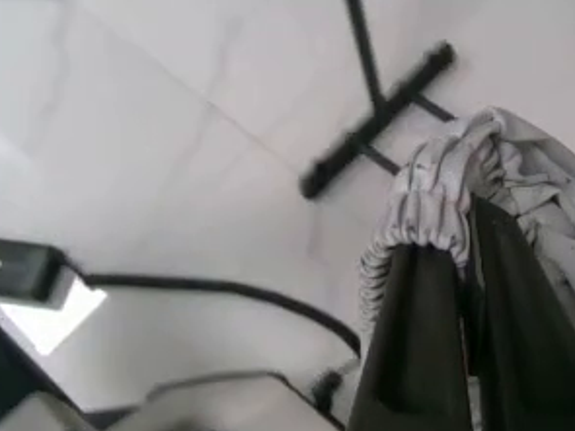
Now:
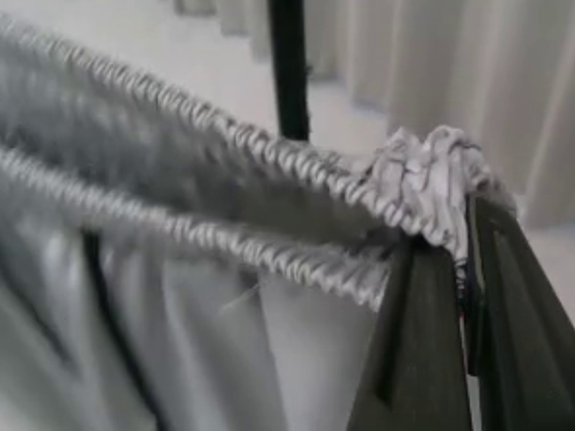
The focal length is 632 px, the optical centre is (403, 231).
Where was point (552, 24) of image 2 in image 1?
out of view
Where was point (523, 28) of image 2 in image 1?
out of view
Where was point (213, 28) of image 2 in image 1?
out of view
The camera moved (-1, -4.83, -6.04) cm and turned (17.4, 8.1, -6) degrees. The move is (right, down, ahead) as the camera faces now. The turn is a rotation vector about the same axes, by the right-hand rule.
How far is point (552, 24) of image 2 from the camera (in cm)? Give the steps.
In image 1: out of view, so can't triangulate
Estimated depth ≈ 123.0 cm
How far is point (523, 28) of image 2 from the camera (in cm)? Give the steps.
In image 1: out of view, so can't triangulate
Estimated depth ≈ 125.9 cm
